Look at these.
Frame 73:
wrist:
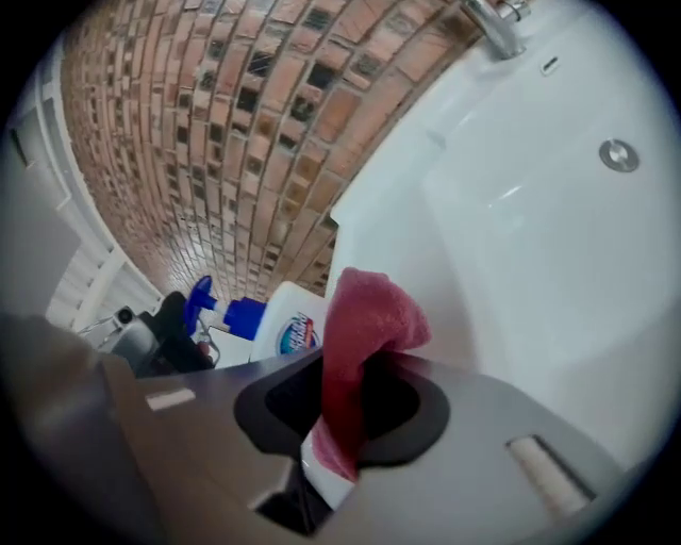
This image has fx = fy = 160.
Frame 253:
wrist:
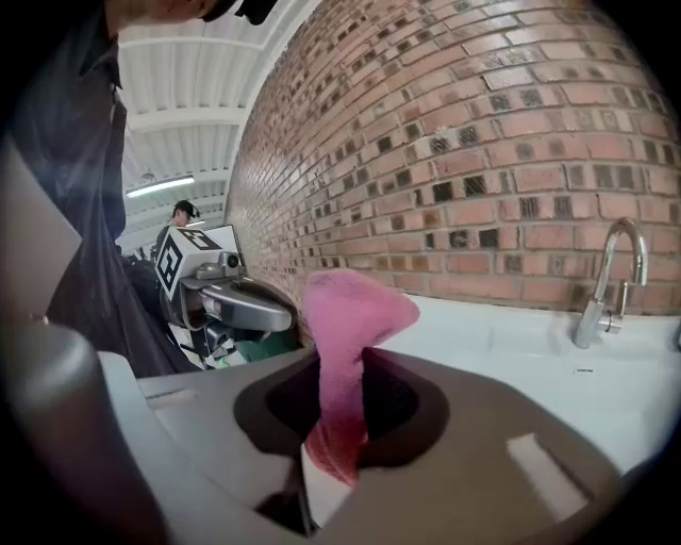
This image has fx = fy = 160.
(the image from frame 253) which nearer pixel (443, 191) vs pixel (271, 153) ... pixel (443, 191)
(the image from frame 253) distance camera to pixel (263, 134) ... 99 centimetres
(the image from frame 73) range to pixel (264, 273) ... 73 centimetres
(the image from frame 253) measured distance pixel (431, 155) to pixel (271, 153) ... 110 centimetres
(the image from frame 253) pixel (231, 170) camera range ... 228 centimetres
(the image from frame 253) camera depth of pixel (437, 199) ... 36 centimetres
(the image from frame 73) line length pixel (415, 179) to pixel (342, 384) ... 27 centimetres
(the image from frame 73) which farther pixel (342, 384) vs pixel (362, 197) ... pixel (362, 197)
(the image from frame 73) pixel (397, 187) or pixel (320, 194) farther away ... pixel (320, 194)
